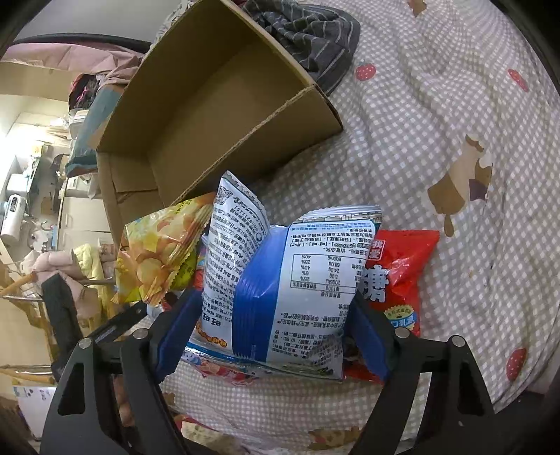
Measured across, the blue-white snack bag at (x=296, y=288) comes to 48 mm.
